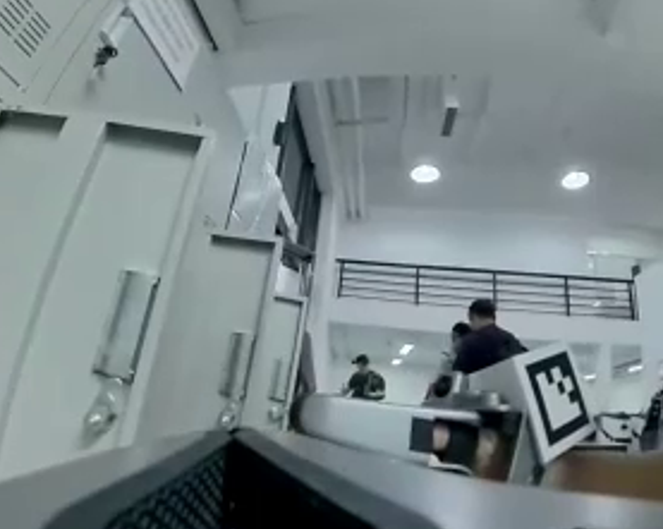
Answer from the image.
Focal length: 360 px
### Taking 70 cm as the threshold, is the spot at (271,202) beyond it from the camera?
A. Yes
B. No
A

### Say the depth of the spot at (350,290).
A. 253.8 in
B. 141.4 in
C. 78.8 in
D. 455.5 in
A

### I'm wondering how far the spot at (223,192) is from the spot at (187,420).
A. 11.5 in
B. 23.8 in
B

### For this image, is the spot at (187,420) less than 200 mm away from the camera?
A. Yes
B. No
B

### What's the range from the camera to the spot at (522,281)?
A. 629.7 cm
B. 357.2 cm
A

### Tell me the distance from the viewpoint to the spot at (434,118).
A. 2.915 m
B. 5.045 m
B

